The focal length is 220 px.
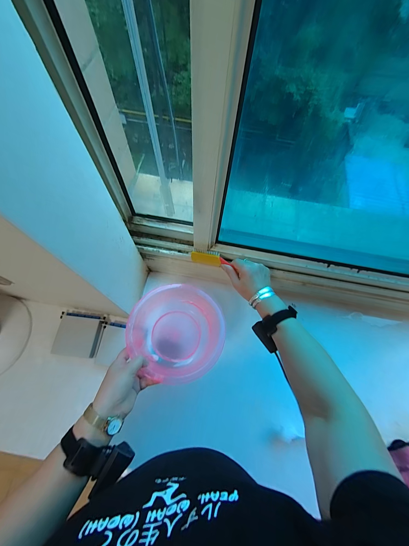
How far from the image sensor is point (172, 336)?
0.540 meters

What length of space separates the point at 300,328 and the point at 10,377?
0.709 meters

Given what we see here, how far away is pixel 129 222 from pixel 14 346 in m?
0.445

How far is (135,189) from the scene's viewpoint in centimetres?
68.8

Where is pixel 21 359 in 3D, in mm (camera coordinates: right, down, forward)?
(-480, 226, 585)

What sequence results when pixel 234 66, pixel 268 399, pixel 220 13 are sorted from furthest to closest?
pixel 268 399 → pixel 234 66 → pixel 220 13

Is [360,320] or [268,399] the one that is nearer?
[268,399]

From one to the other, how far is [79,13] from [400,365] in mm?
1085

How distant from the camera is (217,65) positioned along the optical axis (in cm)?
21.3

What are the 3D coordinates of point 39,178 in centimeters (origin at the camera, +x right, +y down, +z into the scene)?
(-17.4, -9.9, 23.6)

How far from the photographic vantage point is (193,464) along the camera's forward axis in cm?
37.3

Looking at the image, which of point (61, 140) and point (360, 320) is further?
point (360, 320)

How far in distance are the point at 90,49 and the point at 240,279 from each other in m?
0.529

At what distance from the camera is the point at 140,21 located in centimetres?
47.7

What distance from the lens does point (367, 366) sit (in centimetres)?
66.5

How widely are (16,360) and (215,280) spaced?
570mm

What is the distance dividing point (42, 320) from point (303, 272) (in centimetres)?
72.0

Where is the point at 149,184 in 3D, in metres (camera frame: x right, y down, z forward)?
(-0.176, -0.281, 0.711)

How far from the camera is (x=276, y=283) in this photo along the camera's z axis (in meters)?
0.636

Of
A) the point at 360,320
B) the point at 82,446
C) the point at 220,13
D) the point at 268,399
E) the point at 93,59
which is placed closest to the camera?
the point at 220,13

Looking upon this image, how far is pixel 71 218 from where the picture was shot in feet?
0.986

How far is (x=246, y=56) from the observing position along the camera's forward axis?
214mm
